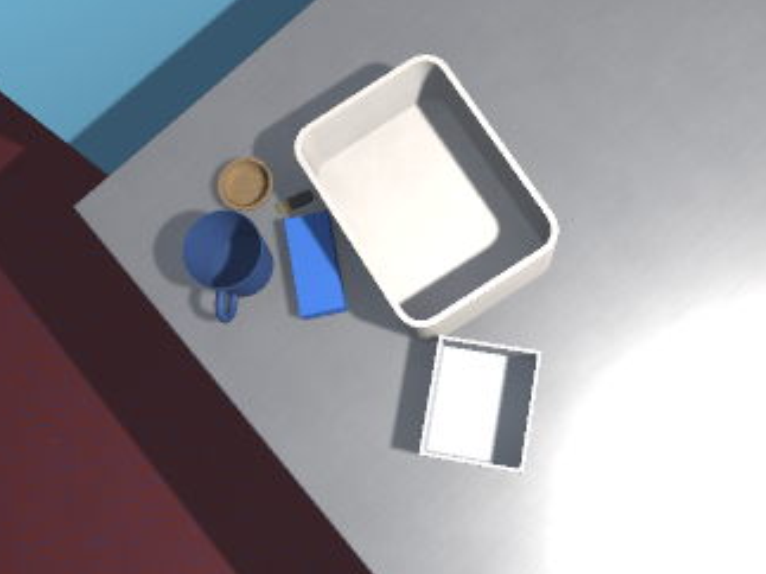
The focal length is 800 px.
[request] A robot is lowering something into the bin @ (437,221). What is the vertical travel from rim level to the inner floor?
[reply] ~83 millimetres
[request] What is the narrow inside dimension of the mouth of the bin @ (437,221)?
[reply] ~167 millimetres
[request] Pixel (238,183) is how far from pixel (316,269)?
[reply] ~146 millimetres
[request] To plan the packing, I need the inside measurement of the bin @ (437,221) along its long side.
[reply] ~233 millimetres
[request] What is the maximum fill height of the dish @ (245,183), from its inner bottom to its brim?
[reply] ~14 millimetres
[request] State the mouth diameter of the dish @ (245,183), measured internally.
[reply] ~54 millimetres
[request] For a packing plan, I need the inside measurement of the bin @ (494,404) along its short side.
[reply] ~96 millimetres
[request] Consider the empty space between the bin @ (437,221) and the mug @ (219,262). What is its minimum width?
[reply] ~73 millimetres
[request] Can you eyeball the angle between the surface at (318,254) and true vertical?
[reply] ~89°
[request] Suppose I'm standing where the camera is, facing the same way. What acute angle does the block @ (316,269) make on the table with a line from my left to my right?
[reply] ~79°
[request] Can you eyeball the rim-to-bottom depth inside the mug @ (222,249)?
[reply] ~68 millimetres
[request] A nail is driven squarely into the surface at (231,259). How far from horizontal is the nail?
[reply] ~89°
